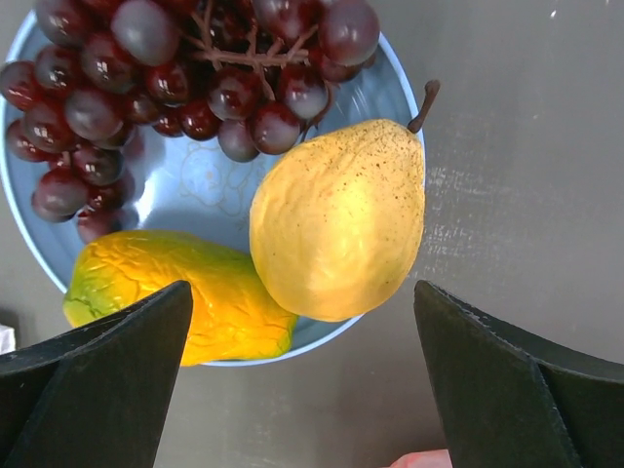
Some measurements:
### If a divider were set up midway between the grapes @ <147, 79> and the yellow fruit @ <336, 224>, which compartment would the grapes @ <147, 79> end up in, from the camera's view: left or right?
Left

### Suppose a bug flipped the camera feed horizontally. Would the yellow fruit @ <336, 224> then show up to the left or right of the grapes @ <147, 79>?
Left

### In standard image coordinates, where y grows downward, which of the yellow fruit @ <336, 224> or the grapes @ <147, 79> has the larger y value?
The yellow fruit

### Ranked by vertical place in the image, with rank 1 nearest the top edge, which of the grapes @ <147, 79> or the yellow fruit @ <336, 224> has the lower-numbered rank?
The grapes

